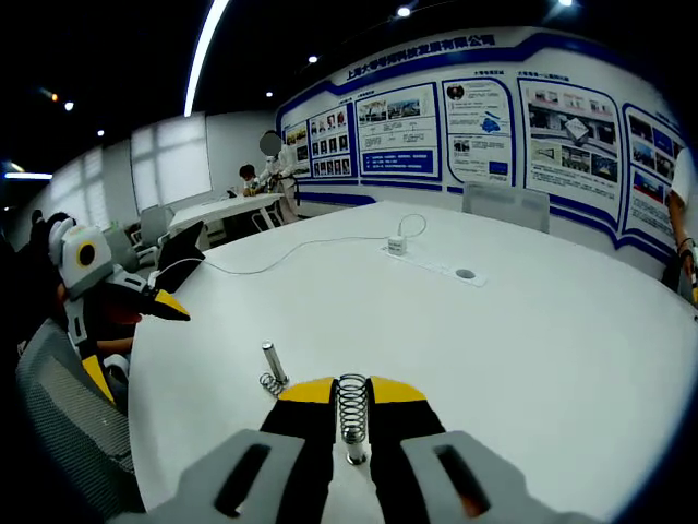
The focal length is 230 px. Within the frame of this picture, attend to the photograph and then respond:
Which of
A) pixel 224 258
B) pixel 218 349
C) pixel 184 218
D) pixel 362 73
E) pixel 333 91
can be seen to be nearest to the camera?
pixel 218 349

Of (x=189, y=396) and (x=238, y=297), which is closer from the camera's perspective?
(x=189, y=396)

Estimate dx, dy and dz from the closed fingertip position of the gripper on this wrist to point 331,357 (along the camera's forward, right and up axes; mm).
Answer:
(131, -31, -42)

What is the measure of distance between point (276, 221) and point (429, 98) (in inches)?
83.61

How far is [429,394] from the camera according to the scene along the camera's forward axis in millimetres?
197

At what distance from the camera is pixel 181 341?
0.272 m

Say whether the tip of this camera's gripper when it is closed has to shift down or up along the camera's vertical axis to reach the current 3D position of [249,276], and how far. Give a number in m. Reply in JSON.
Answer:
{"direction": "up", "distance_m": 0.046}

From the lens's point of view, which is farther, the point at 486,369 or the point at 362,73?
the point at 362,73

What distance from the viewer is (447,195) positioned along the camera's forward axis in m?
2.096

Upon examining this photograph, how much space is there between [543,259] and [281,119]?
4880 millimetres

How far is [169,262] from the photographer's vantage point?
0.410 metres

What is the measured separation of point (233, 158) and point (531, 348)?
15.846ft

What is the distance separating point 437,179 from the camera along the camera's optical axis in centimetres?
210.3

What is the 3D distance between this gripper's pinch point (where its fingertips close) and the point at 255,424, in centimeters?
13.9

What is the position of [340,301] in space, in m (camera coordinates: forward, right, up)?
(0.362, -0.020, -0.051)

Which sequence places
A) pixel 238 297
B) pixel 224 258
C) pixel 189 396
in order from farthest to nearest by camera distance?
1. pixel 224 258
2. pixel 238 297
3. pixel 189 396

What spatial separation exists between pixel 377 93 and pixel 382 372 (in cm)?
289.8

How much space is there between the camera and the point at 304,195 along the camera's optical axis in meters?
4.097

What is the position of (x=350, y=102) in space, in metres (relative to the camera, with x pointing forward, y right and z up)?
(2.447, -0.039, 2.211)

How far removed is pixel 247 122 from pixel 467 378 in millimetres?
5055

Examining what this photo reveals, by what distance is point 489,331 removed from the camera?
266 millimetres

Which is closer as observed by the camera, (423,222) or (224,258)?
(224,258)

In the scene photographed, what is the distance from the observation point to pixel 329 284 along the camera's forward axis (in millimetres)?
415

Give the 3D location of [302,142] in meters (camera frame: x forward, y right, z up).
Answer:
(3.536, -0.897, 2.240)

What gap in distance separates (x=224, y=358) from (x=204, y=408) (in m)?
0.081

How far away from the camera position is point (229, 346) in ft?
0.889

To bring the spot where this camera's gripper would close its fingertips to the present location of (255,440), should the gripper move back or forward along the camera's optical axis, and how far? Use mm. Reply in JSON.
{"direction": "back", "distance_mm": 77}
